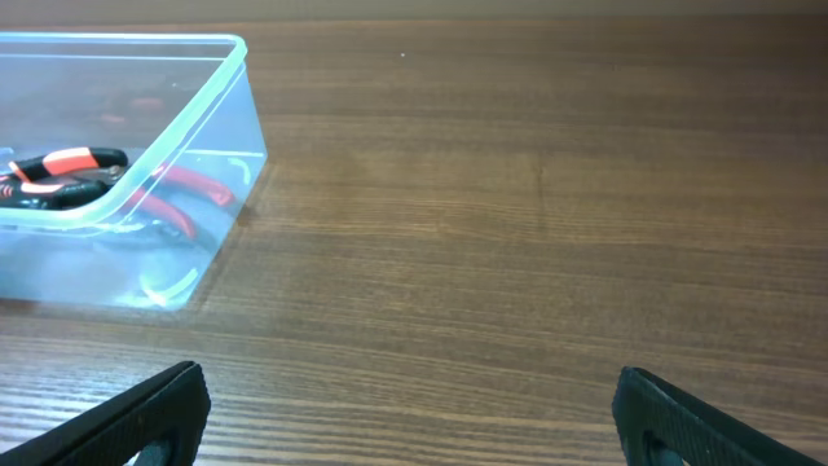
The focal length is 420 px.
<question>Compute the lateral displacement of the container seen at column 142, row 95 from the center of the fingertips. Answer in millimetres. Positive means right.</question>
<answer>-224</answer>
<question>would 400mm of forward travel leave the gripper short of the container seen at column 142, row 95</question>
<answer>No</answer>
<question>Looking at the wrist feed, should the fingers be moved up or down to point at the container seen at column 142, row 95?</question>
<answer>up</answer>
